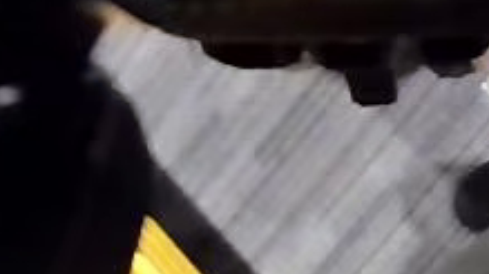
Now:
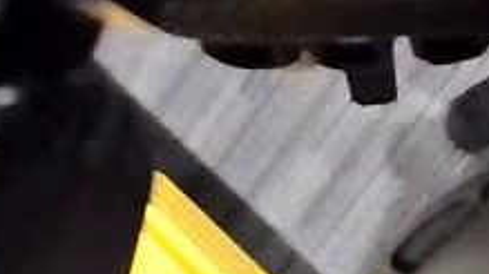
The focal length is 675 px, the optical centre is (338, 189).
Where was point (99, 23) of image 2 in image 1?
on the gripper
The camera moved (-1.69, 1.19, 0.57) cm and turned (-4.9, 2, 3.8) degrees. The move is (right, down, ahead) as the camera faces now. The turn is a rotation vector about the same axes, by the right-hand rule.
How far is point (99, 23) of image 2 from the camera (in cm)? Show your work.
In image 1: it moves with the camera, so can't triangulate
Depth by eye ≈ 6.1 cm
